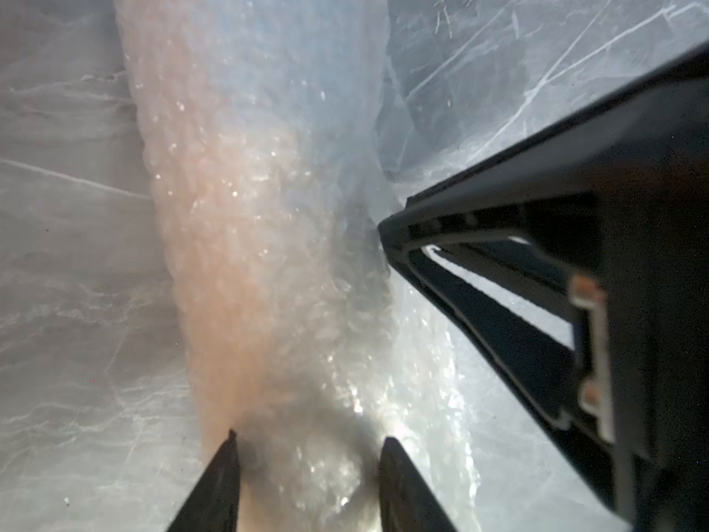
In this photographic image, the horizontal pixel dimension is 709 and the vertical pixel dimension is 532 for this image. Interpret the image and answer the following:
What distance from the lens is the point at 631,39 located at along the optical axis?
0.19 m

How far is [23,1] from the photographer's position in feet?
0.37

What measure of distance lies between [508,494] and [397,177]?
0.492 ft

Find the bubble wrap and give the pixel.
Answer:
[256,221]

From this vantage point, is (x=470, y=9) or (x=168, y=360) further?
(x=470, y=9)

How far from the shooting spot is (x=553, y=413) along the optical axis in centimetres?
8.6

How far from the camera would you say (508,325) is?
3.92 inches

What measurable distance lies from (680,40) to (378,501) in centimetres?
25.1

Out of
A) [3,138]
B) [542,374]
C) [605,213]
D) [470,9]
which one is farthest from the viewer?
[470,9]

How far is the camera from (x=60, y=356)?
4.79 inches

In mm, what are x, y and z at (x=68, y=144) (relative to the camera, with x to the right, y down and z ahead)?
(-106, -42, 119)

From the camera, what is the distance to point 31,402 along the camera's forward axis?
0.393 feet

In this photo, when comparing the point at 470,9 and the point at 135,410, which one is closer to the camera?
the point at 135,410

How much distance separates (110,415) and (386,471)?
108mm

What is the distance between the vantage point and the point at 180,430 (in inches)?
5.33

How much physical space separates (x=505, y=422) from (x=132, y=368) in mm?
167

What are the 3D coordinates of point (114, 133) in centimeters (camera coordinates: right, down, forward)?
(-9.0, -4.7, 12.3)

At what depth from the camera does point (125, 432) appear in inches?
5.10
